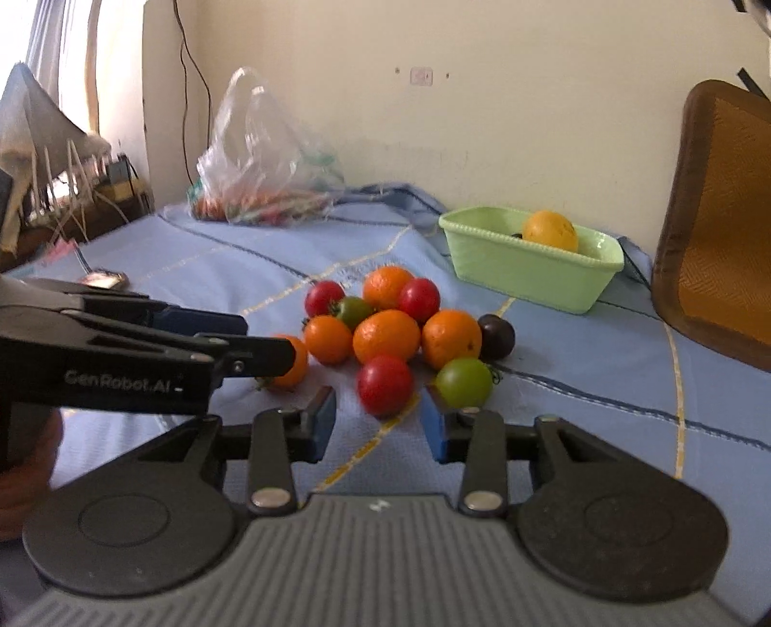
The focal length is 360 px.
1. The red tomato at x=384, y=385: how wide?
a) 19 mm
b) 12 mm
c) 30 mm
c)
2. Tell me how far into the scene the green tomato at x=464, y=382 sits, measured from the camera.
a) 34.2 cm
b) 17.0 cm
b)
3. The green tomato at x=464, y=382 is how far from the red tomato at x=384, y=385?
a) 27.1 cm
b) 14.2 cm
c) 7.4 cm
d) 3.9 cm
d)
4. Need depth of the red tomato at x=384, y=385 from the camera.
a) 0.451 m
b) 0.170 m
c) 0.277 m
b)
